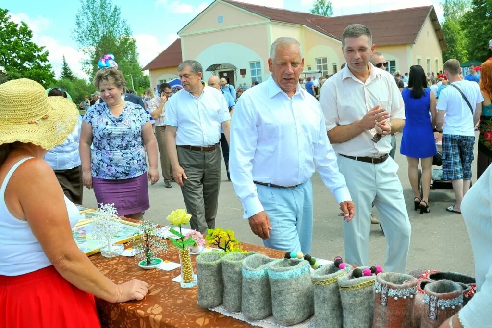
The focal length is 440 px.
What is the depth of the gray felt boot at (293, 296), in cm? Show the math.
Edges: (287, 258), (293, 325)
True size ≈ 24.7 cm
Size in the image = √((293 - 287)² + (325 - 258)²) = 67 px
Distance = focal length × true size / size in the image = 440 × 24.7 / 67 = 162.2 cm
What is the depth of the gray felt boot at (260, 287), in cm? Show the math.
Edges: (258, 253), (254, 320)
True size ≈ 25.9 cm
Size in the image = √((258 - 254)² + (320 - 253)²) = 67 px
Distance = focal length × true size / size in the image = 440 × 25.9 / 67 = 170.1 cm
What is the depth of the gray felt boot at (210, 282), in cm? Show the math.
Edges: (210, 250), (208, 308)
True size ≈ 24.2 cm
Size in the image = √((210 - 208)² + (308 - 250)²) = 58 px
Distance = focal length × true size / size in the image = 440 × 24.2 / 58 = 183.6 cm
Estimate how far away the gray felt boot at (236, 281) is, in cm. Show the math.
Edges: (238, 251), (226, 310)
True size ≈ 24.3 cm
Size in the image = √((238 - 226)² + (310 - 251)²) = 60 px
Distance = focal length × true size / size in the image = 440 × 24.3 / 60 = 178.2 cm
